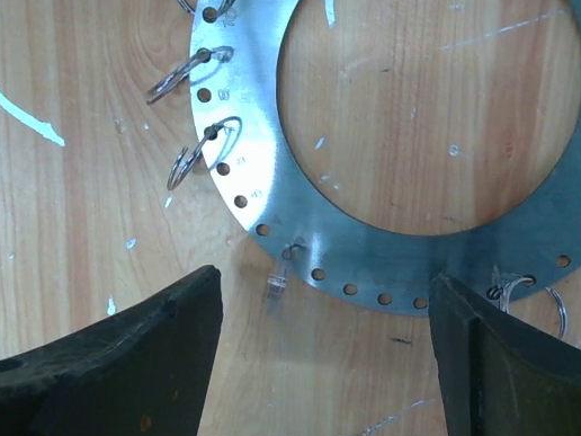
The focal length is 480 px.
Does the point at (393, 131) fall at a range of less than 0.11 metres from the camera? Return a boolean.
false
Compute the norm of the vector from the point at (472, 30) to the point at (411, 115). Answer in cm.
Roughly 3 centimetres.
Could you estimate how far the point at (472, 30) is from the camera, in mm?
The camera is 130 millimetres from the point at (472, 30).
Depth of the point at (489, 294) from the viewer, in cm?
Estimated at 15 centimetres.
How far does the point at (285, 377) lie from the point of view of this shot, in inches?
The camera is 7 inches from the point at (285, 377).
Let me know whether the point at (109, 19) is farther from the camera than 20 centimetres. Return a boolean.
false
